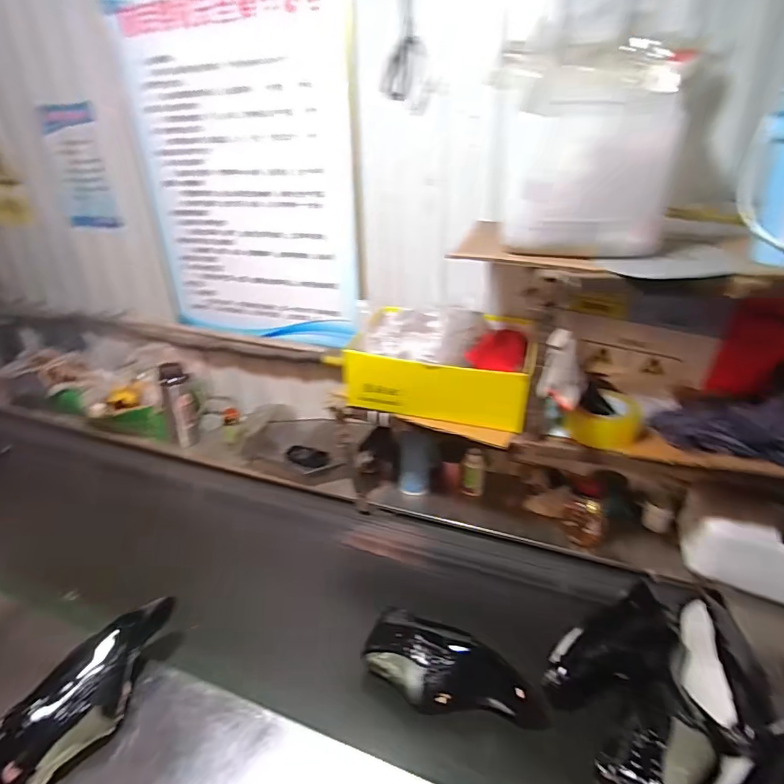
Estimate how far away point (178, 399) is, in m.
1.249
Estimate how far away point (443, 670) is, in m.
0.660
